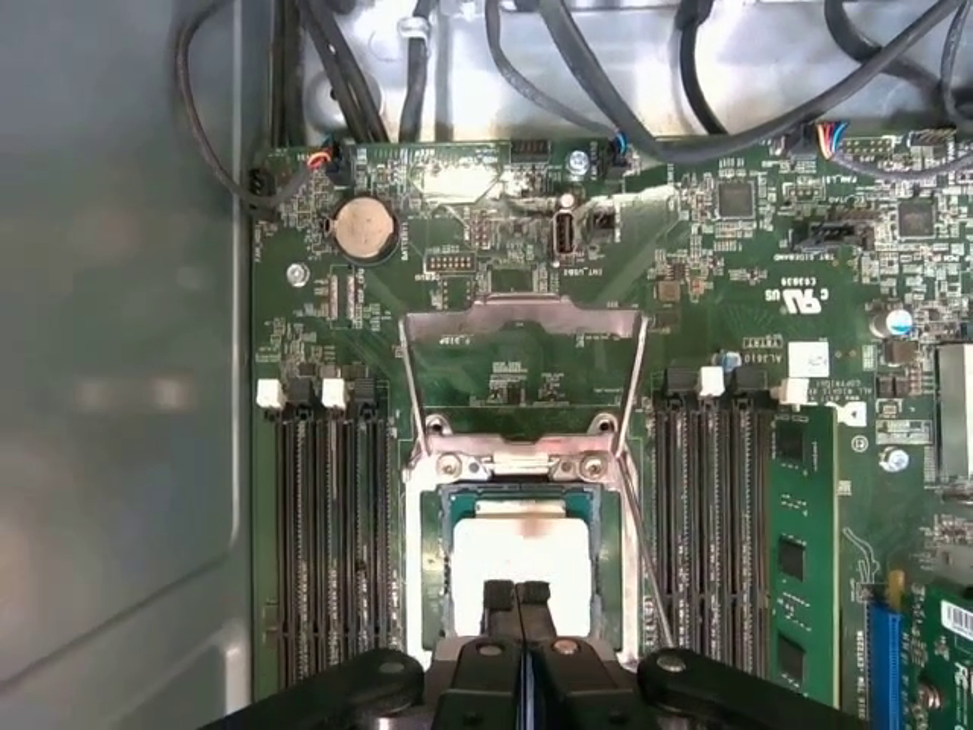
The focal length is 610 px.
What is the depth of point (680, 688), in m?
0.098
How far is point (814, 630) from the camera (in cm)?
16.7
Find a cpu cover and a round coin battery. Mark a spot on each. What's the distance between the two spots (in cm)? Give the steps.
Cpu cover: pixel (525, 356), depth ≈ 20.0 cm
Round coin battery: pixel (367, 228), depth ≈ 19.7 cm
Offset in the image plane ≈ 6.6 cm
Depth offset = 20.0 - 19.7 = 0.3 cm
Straight-line distance = sqrt(offset in the image plane^2 + depth offset^2) = sqrt(6.6^2 + 0.3^2) = 6.6 cm
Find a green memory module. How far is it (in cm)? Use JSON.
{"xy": [794, 563], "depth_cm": 17.5}
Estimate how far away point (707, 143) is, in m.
0.190
